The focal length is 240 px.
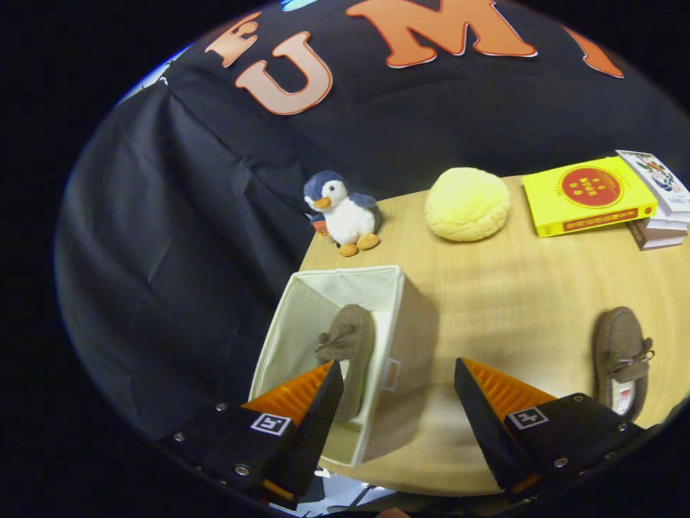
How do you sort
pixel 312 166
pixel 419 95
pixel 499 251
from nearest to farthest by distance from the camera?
pixel 499 251
pixel 419 95
pixel 312 166

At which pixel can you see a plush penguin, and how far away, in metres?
(342, 212), 0.537 metres

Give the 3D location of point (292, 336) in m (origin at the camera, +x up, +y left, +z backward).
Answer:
(-0.142, 0.092, -0.363)

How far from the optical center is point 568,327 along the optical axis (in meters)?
0.213

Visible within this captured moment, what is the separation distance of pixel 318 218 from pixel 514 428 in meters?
0.594

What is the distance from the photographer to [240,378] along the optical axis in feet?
2.406

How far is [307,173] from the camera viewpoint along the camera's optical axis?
34.93 inches

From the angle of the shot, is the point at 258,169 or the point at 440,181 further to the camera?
the point at 258,169

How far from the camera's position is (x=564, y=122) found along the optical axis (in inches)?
10.77

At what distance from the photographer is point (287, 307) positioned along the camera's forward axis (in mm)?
363

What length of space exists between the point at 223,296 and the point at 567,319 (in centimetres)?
97.7

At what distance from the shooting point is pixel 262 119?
67.1 cm

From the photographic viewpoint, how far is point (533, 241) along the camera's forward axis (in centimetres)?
32.9

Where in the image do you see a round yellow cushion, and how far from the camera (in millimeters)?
[468, 203], 350 millimeters

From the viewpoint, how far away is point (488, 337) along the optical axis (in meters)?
0.291

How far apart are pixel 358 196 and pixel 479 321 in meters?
0.392

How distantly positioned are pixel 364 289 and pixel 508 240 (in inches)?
11.47

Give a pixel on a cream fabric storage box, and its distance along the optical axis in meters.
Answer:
(405, 316), 0.252 meters

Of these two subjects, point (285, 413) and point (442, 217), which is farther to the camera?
point (442, 217)

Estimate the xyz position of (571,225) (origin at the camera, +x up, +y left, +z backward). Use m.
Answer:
(0.075, -0.379, -0.262)
